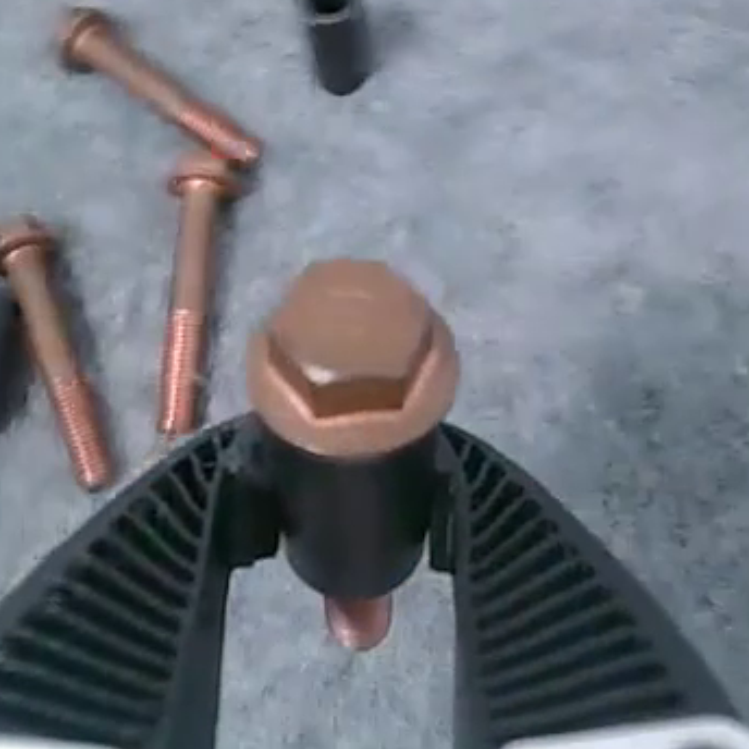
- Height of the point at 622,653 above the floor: 14 cm
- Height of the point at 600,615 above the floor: 14 cm
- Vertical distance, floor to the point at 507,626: 14 cm
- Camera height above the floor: 23 cm
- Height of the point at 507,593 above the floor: 13 cm
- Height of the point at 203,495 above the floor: 13 cm
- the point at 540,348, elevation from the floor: 0 cm
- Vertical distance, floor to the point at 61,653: 15 cm
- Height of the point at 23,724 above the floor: 15 cm
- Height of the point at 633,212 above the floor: 0 cm
